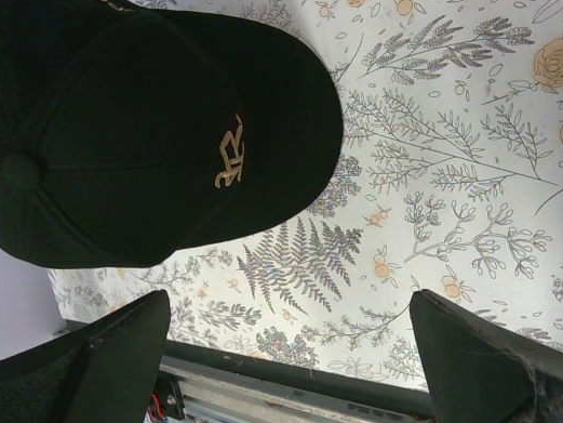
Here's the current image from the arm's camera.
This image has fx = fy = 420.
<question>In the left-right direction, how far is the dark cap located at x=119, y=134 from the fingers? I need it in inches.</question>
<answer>Left by 3.2 in</answer>
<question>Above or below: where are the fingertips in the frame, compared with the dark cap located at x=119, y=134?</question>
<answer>Below</answer>
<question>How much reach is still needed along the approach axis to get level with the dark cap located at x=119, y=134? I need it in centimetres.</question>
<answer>About 8.5 cm</answer>
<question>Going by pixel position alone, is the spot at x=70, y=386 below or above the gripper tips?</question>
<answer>Below</answer>
